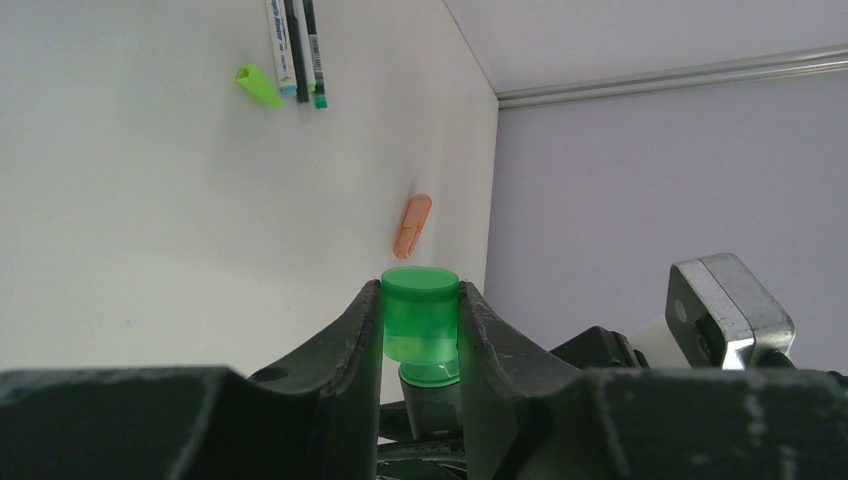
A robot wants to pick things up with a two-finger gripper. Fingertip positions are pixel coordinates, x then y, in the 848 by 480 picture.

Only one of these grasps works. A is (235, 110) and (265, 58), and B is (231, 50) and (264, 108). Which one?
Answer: A

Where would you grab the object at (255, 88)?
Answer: [[248, 108], [267, 74]]

